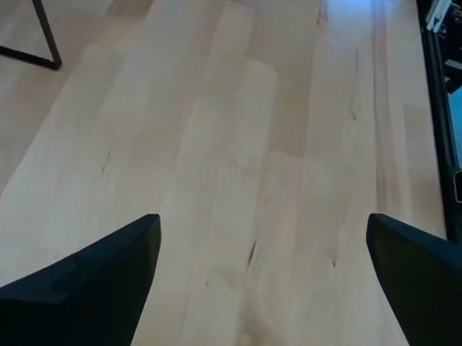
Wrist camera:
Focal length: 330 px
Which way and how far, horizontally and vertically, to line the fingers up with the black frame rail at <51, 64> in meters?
0.211 m to the left, 0.043 m up.
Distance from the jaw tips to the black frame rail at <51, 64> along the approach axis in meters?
0.283 m.
